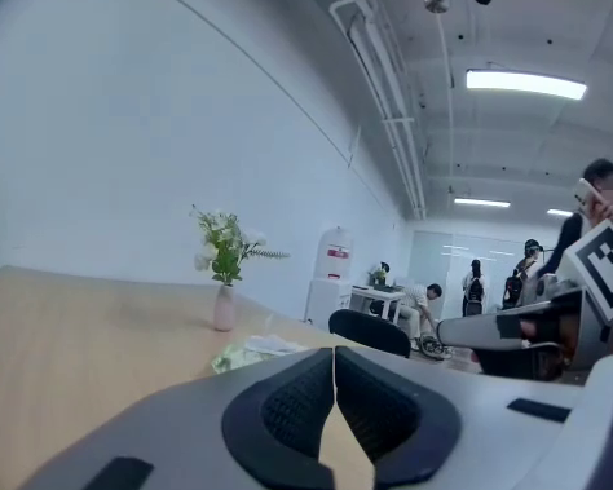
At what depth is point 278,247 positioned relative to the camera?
1387mm

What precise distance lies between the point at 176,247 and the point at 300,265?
3.127ft

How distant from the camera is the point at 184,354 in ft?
1.08

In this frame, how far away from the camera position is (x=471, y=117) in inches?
85.64

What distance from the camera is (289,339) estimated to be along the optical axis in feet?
1.69

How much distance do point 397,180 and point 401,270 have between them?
2.23m

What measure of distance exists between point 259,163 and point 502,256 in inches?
209.50

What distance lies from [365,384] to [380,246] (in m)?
3.40

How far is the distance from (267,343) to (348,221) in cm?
200.8

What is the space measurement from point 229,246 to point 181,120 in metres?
0.79

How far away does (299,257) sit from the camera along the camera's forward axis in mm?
1581

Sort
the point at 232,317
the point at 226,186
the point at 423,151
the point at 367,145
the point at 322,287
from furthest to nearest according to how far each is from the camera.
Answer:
the point at 423,151
the point at 367,145
the point at 322,287
the point at 226,186
the point at 232,317

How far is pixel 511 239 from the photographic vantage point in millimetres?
3155

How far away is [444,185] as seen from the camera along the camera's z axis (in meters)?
3.97

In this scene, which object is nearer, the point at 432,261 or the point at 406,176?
the point at 406,176

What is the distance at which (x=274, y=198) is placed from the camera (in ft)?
4.29

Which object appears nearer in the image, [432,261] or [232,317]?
[232,317]

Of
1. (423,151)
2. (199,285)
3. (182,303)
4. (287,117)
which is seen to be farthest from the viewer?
(423,151)

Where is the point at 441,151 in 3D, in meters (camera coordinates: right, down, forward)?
(2.639, -1.936, 3.157)

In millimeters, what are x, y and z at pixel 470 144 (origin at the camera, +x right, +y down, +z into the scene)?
(2988, -1985, 2690)

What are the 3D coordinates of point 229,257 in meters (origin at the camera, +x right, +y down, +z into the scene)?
(-0.186, 0.030, 0.463)

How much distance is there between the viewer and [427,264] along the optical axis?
13.855ft

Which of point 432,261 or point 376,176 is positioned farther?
point 432,261
